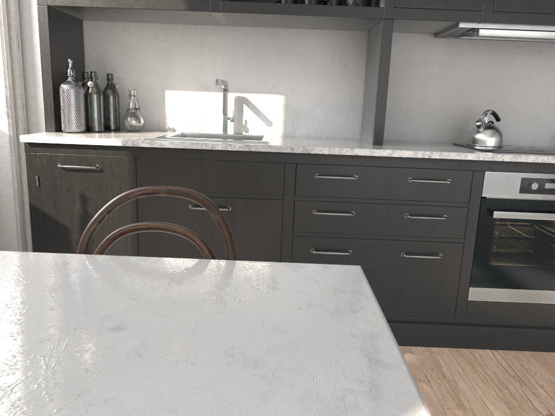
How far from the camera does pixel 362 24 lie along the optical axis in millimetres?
2396

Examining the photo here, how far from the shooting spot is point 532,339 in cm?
232

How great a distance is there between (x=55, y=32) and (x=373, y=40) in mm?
1557

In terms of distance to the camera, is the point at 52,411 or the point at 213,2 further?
the point at 213,2

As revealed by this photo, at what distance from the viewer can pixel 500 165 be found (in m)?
2.16

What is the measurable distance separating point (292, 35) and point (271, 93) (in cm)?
33

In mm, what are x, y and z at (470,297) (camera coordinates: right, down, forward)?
(924, 409, 2298)

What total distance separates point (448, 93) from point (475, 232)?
880 mm

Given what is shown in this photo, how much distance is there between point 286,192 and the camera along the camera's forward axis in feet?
7.20

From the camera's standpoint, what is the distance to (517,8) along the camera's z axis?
2197mm

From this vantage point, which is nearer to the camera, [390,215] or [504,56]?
[390,215]

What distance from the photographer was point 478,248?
2.24 m

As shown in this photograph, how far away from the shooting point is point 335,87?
268 cm

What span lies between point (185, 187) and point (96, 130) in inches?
25.3

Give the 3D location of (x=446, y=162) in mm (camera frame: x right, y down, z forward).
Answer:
(760, -224, 2156)

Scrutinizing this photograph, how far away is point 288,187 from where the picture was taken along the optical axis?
2.19 meters

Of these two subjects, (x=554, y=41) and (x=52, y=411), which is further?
(x=554, y=41)

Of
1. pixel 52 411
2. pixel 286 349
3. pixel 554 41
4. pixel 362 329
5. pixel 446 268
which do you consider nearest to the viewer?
pixel 52 411

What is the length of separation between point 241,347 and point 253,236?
155cm

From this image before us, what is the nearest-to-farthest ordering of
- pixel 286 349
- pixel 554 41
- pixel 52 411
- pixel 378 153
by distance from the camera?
pixel 52 411 < pixel 286 349 < pixel 378 153 < pixel 554 41

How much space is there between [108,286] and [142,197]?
4.44ft

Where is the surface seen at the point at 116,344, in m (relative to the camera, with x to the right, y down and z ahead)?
(-0.23, 0.19, 0.69)

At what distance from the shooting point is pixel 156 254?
2.27 m
